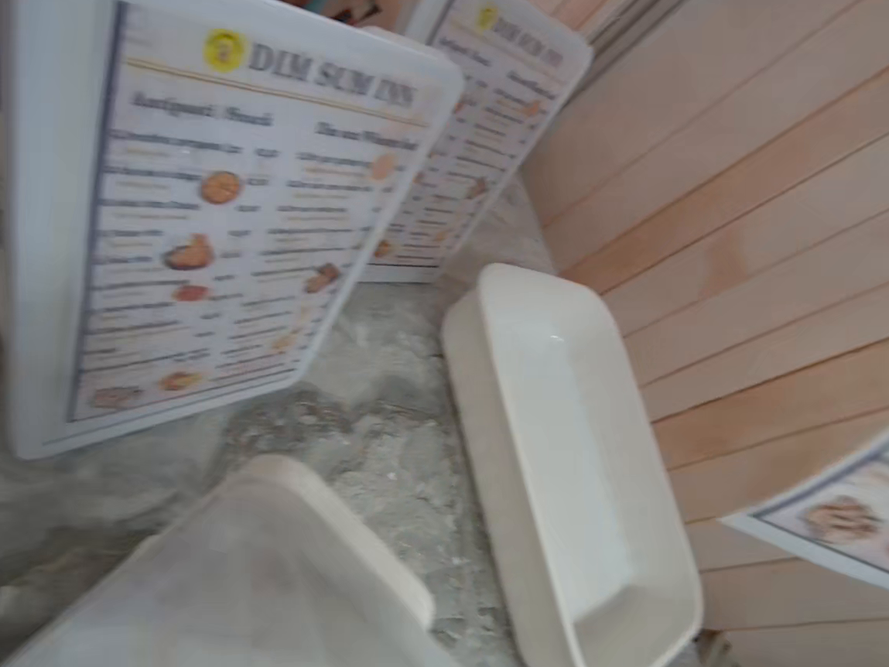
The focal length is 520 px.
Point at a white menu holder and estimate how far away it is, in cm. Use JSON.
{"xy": [225, 131], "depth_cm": 17.7}
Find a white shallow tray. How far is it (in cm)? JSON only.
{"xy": [596, 569], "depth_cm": 54.1}
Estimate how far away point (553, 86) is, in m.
0.374
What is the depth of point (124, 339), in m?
0.226
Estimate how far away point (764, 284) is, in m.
0.605
